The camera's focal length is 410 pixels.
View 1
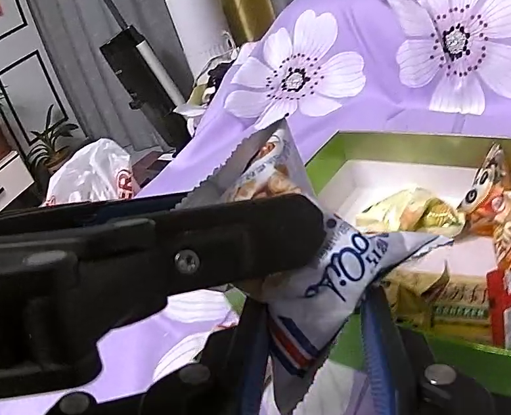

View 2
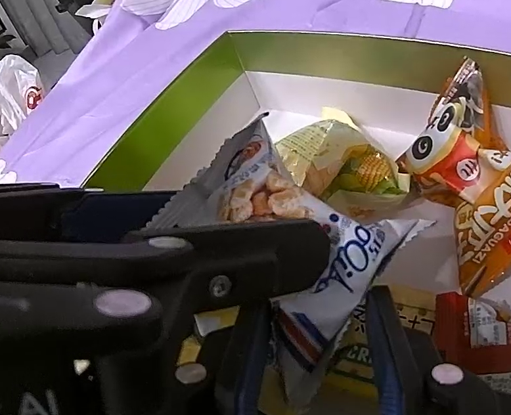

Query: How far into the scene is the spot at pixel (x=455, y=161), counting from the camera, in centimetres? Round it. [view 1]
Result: 32 centimeters
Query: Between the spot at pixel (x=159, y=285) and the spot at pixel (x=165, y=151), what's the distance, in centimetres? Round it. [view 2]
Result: 19 centimeters
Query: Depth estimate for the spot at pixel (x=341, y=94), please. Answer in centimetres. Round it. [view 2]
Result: 24 centimeters
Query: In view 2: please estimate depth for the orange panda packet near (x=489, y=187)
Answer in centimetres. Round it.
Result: 15 centimeters
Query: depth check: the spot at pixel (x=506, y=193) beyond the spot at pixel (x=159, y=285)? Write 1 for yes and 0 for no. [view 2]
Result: 1
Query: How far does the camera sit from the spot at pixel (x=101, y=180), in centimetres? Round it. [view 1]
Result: 86 centimeters
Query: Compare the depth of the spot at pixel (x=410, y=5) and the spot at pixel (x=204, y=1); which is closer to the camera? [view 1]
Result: The spot at pixel (x=410, y=5)
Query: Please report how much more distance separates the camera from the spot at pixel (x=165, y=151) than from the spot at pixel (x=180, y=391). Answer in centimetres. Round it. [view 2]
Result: 17 centimeters
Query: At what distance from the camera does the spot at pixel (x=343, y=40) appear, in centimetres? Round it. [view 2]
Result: 21 centimeters
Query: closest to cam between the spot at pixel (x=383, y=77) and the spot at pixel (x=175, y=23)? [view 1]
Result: The spot at pixel (x=383, y=77)
